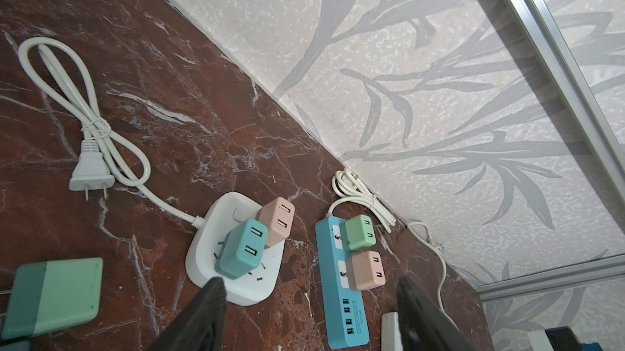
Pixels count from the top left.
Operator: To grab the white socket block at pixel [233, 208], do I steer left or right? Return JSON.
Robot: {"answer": "left"}
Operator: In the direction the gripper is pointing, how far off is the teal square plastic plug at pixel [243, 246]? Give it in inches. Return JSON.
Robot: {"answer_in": 4.3}
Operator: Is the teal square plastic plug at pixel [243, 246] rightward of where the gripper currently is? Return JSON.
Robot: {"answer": false}
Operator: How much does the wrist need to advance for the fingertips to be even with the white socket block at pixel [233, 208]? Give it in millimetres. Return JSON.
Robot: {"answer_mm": 173}
